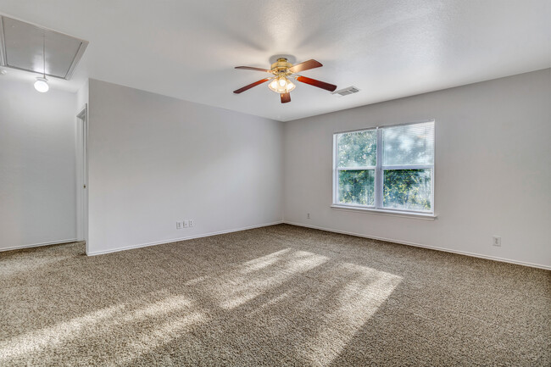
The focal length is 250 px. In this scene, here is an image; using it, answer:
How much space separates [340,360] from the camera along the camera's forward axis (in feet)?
5.28

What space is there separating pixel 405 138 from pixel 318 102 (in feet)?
5.46

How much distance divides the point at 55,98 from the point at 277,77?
3.92m

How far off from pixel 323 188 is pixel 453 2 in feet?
12.8

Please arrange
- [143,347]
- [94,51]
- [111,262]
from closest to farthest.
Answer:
[143,347], [94,51], [111,262]

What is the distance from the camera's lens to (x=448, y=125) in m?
3.91

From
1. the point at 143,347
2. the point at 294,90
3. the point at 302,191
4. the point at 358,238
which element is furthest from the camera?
the point at 302,191

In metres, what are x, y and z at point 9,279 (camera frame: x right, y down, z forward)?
(-2.97, 1.07, 2.81)

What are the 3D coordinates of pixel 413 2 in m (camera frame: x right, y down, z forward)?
(1.10, -1.44, 2.00)

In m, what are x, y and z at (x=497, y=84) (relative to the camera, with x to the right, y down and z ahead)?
(3.10, -1.39, 3.51)

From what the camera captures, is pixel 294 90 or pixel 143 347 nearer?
pixel 143 347

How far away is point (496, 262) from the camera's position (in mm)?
3447

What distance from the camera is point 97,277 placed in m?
2.88

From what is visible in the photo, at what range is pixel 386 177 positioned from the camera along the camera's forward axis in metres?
4.64

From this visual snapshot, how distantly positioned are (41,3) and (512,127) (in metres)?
5.33

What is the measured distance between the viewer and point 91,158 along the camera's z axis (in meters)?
3.63

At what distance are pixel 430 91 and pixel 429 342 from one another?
3720mm

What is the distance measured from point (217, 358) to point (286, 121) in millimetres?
5465

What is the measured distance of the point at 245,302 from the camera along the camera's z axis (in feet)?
7.74

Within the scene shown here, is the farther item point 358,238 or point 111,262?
point 358,238

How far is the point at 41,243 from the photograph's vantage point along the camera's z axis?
4.11 m

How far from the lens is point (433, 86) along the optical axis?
3.80 metres

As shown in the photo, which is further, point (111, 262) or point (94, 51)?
point (111, 262)
